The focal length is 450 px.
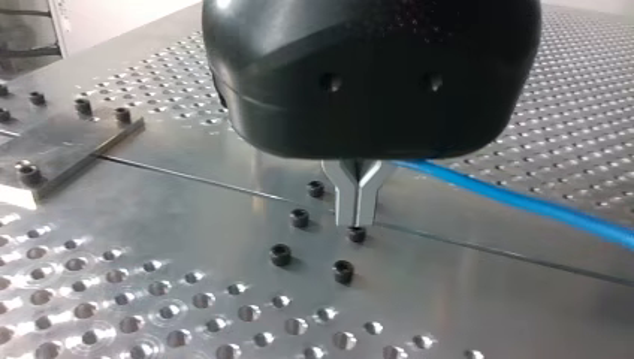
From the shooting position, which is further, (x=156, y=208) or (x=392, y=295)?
(x=156, y=208)

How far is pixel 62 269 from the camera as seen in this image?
0.642 feet

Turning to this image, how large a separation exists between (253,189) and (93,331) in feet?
0.368

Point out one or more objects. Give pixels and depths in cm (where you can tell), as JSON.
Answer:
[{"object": "desk", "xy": [186, 225], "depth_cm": 22.7}, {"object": "blue cable", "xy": [525, 204]}]

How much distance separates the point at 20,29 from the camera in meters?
1.869

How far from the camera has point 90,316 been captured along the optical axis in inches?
7.00

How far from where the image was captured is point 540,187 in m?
0.289

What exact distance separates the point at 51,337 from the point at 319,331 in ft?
0.328

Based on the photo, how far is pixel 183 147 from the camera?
289mm

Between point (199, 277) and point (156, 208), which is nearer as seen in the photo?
point (199, 277)

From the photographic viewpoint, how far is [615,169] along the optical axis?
0.317 metres

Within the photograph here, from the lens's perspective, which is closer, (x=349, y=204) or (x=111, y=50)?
(x=349, y=204)

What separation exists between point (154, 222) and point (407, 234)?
129mm

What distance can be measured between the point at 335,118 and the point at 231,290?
0.132 metres

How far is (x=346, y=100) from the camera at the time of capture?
80 millimetres

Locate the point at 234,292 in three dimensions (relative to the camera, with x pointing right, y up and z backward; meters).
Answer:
(-0.038, -0.042, -0.195)

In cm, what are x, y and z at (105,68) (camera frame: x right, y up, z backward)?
(-18.2, 10.5, -38.3)

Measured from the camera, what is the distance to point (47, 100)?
0.323m
